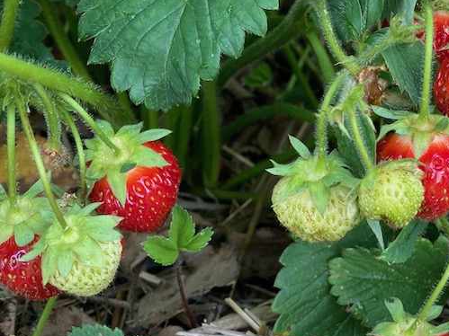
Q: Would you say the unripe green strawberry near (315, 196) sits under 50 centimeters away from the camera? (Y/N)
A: Y
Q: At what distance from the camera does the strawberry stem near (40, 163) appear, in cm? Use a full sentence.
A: The strawberry stem near (40, 163) appears at a camera distance of 31.6 centimeters.
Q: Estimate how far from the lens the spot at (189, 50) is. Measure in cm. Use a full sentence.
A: Judging by eye, the spot at (189, 50) is 35.5 centimeters from the camera.
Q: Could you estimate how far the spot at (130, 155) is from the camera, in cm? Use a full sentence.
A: The picture puts the spot at (130, 155) at a depth of 35.1 centimeters.
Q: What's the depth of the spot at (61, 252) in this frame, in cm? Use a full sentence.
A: Seen from the camera, the spot at (61, 252) lies at a depth of 33.1 centimeters.
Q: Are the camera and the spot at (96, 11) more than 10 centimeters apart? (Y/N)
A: Y
